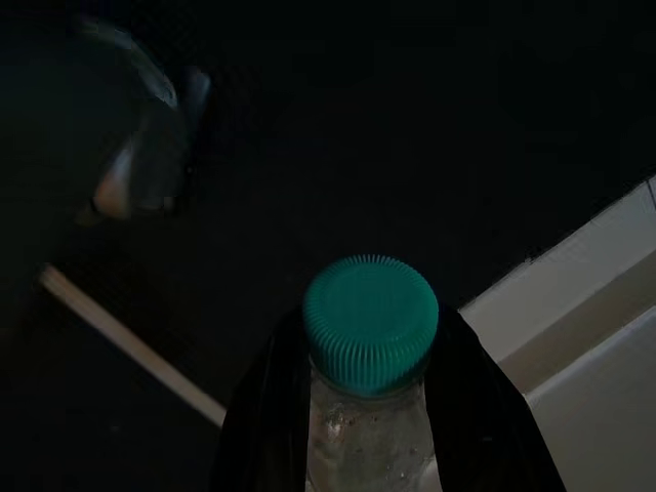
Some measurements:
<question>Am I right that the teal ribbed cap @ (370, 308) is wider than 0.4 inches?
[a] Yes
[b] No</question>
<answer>a</answer>
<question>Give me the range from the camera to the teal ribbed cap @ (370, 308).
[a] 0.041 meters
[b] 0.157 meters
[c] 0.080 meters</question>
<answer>c</answer>
